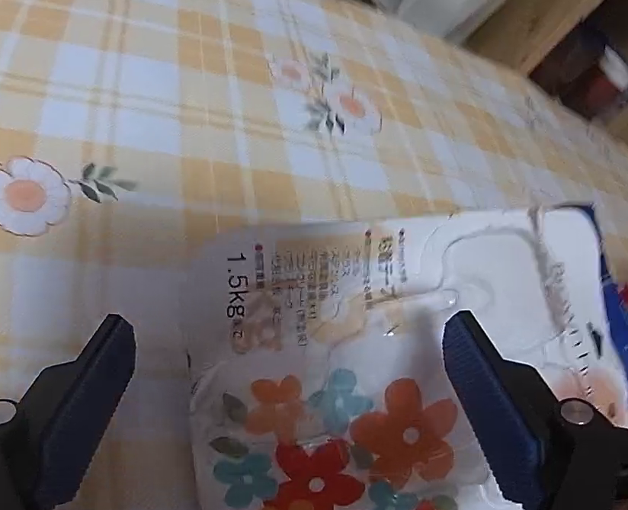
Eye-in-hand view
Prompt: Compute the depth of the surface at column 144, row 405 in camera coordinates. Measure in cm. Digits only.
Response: 12.3

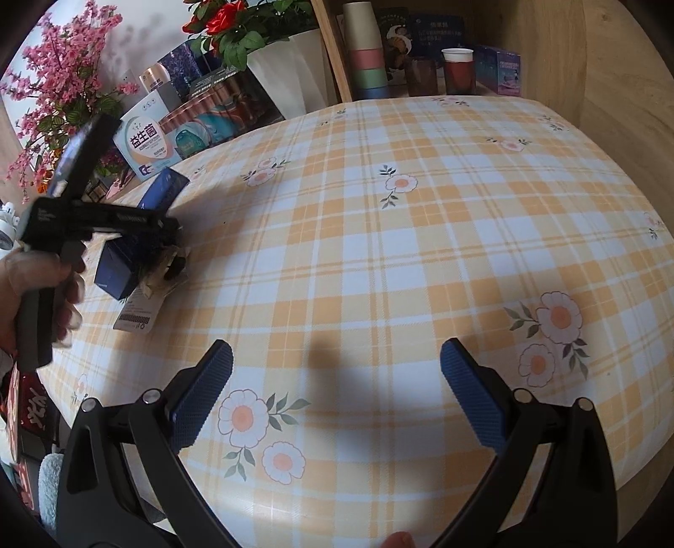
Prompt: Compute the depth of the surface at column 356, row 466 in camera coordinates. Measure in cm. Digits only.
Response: 10.7

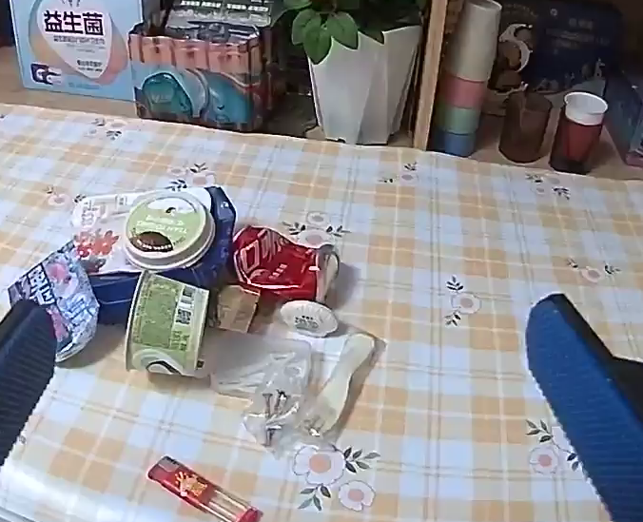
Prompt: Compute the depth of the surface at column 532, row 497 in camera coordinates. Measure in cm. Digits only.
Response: 41.6

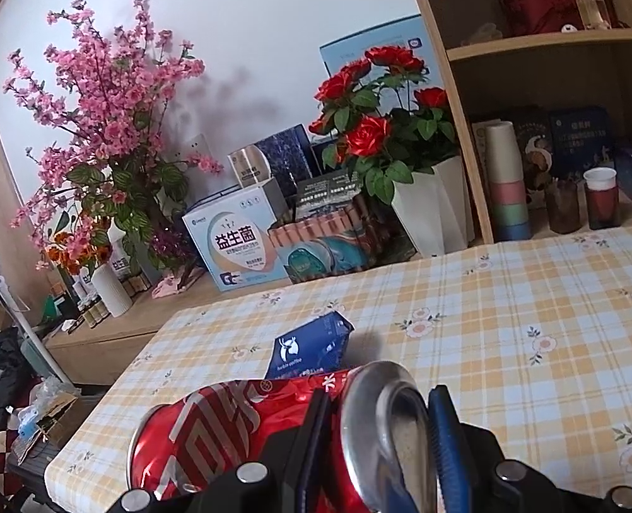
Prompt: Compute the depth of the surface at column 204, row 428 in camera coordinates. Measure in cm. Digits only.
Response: 11.7

